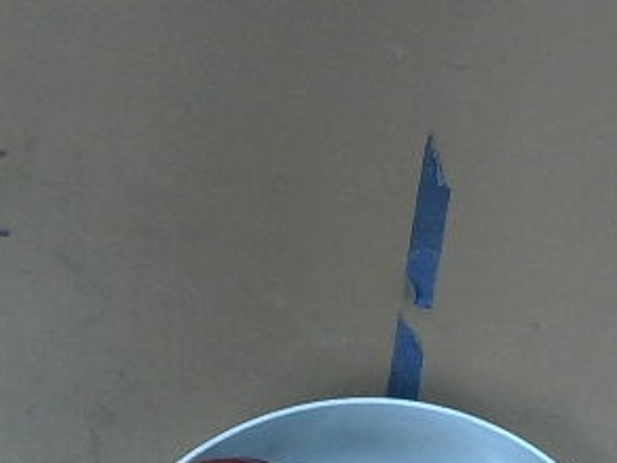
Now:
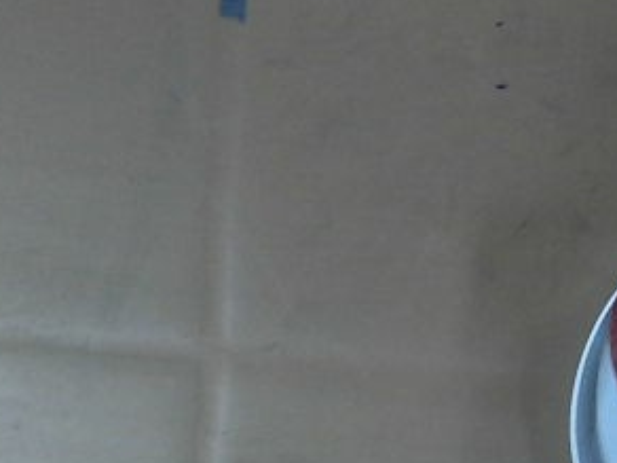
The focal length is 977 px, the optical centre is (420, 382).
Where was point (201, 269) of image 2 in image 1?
out of view
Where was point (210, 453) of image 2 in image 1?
out of view
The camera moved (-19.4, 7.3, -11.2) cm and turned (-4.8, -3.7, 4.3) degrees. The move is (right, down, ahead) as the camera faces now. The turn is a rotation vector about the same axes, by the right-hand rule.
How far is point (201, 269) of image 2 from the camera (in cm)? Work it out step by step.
In image 1: out of view, so can't triangulate
Depth by eye ~ 40.1 cm
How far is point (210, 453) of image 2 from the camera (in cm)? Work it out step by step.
In image 1: out of view, so can't triangulate
Depth by eye ~ 41.2 cm
